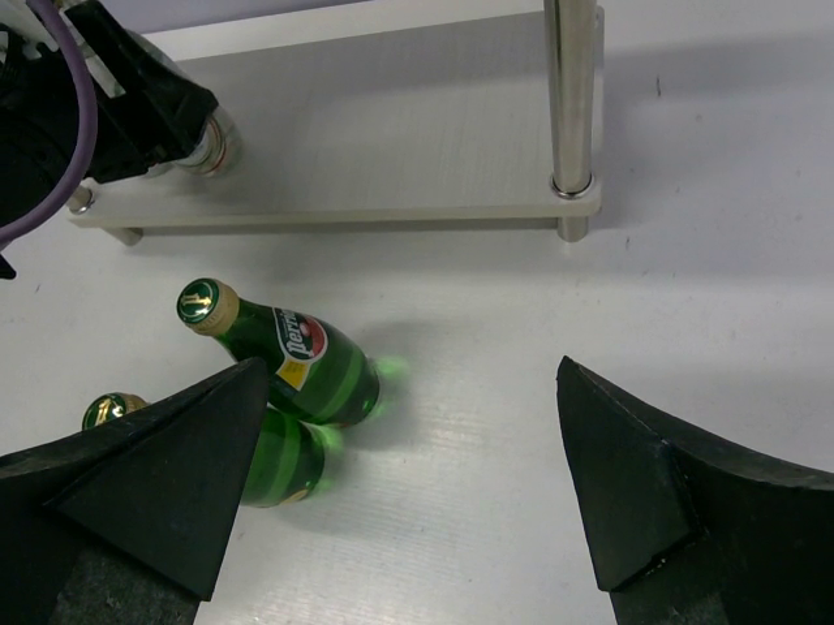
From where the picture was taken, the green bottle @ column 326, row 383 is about 0.329 m away.
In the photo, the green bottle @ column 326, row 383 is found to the left of the gripper.
